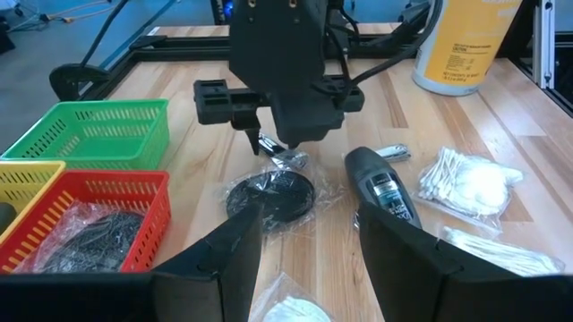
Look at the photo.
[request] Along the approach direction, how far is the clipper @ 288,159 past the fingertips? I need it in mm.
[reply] 248mm
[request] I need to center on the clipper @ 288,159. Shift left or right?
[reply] Left
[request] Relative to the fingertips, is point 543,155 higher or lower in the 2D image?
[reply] Higher
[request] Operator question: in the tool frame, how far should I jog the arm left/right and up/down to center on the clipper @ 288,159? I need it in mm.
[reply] Left by 11mm, down by 64mm
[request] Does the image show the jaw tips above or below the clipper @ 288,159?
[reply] Below
